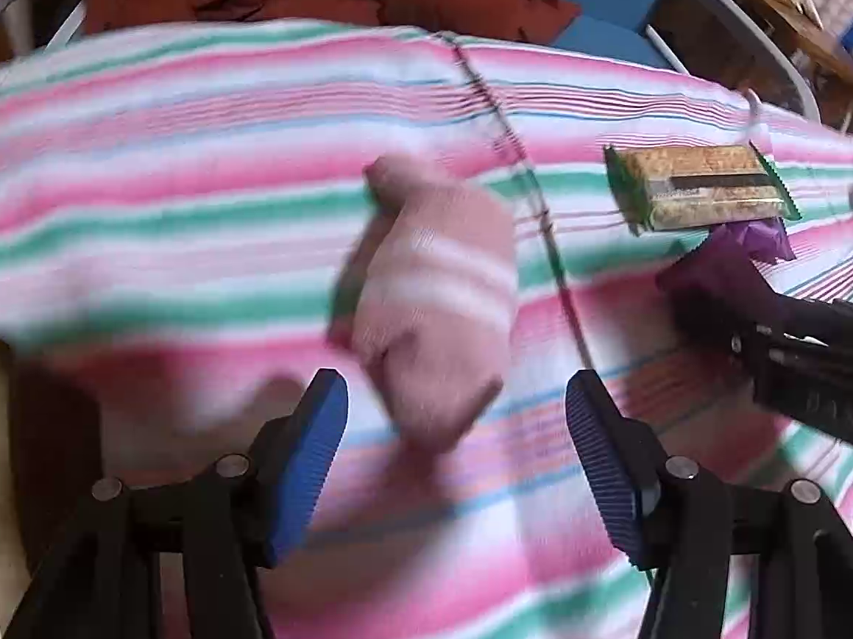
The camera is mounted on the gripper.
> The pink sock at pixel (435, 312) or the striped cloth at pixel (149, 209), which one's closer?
It's the pink sock.
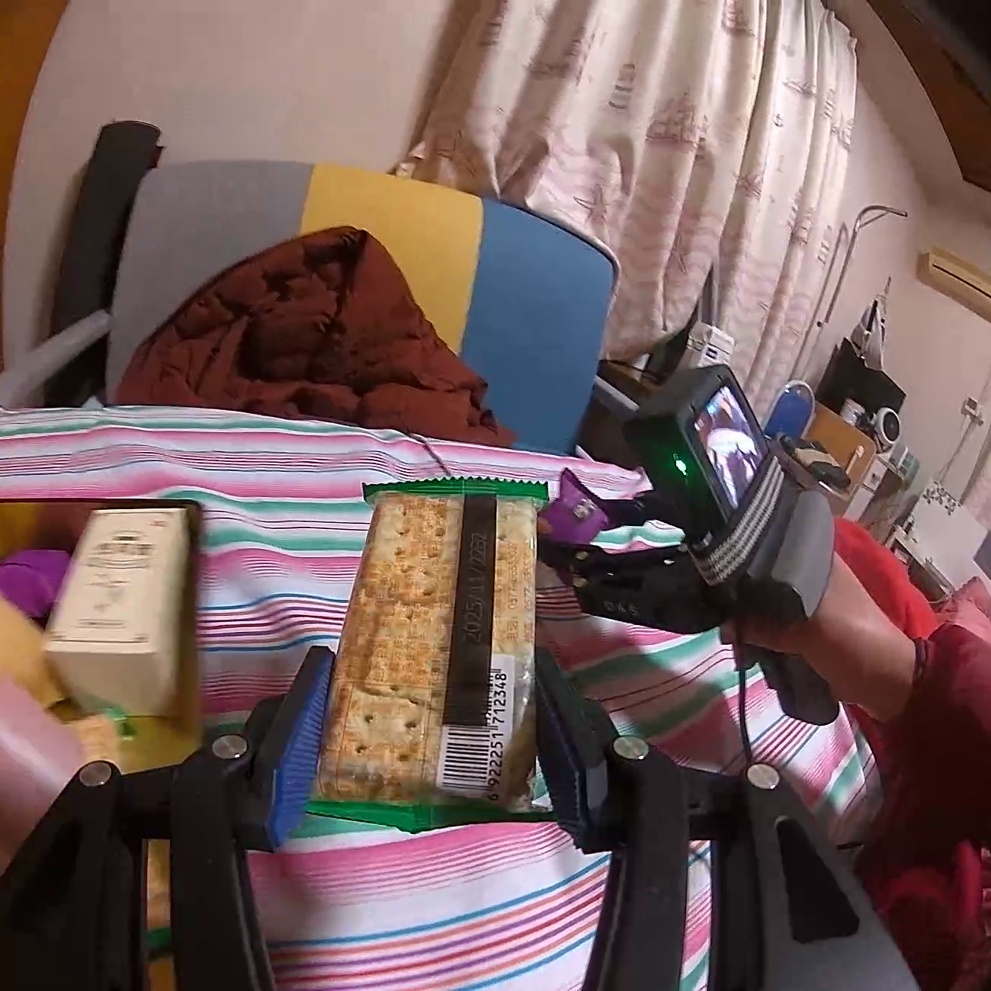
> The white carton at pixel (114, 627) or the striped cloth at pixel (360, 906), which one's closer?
It's the striped cloth.
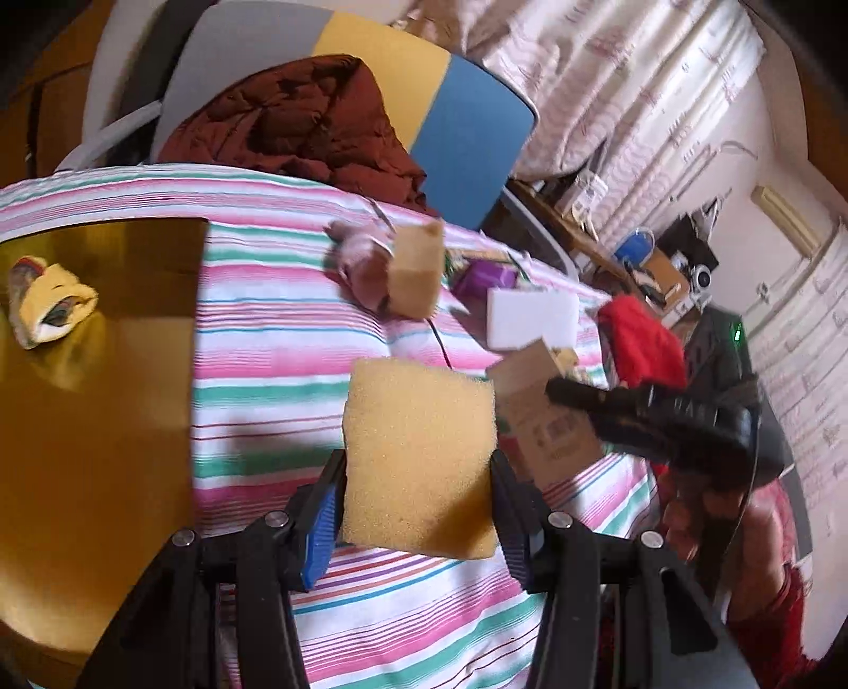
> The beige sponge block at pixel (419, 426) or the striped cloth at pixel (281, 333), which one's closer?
It's the beige sponge block.
